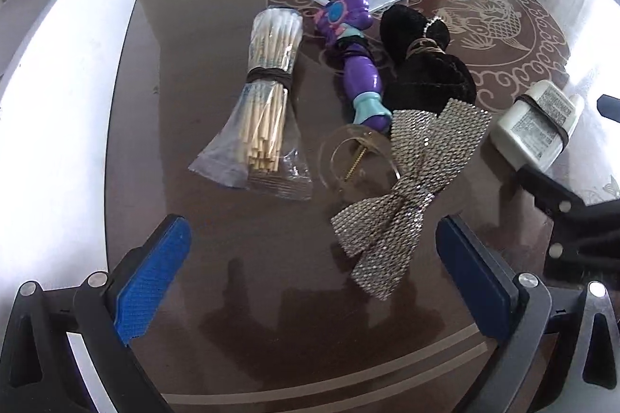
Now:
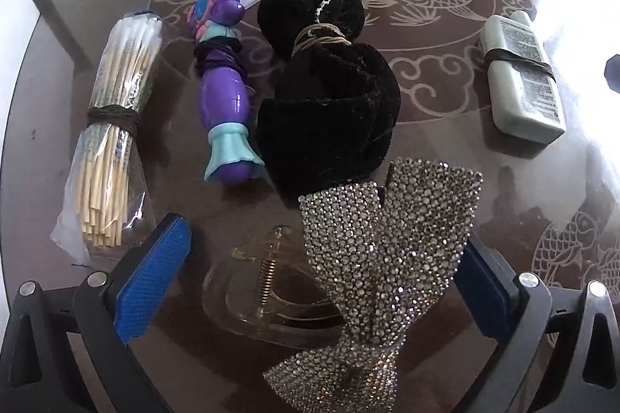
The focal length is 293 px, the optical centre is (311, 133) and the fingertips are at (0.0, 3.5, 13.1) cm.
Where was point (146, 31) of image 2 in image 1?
[294, 21]
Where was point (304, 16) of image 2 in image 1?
[415, 32]
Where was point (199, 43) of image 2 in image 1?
[340, 38]
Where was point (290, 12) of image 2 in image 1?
[402, 28]
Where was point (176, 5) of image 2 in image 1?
[294, 8]
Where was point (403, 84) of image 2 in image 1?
[476, 85]
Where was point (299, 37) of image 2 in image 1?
[412, 45]
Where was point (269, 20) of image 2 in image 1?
[386, 31]
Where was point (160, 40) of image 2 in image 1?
[302, 30]
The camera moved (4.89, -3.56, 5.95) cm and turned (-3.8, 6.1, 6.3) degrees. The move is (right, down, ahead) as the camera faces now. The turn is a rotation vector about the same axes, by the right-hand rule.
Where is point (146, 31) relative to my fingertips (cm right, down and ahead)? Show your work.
In image 1: (294, 21)
Lens distortion: too large to triangulate
Depth by eye ≈ 13.7 cm
Right of the camera ≈ -9.2 cm
Down from the camera ≈ -5.7 cm
Offset = (right, down, depth) − fingertips = (-9.2, -5.7, 13.7) − (0.0, 3.5, 13.1) = (-9.2, -9.2, 0.6) cm
Would the fingertips close on that exact spot? no
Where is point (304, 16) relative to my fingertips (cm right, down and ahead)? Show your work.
In image 1: (415, 32)
Lens distortion: too large to triangulate
Depth by eye ≈ 13.9 cm
Right of the camera ≈ -0.4 cm
Down from the camera ≈ -5.8 cm
Offset = (right, down, depth) − fingertips = (-0.4, -5.8, 13.9) − (0.0, 3.5, 13.1) = (-0.4, -9.3, 0.8) cm
Would the fingertips close on that exact spot? no
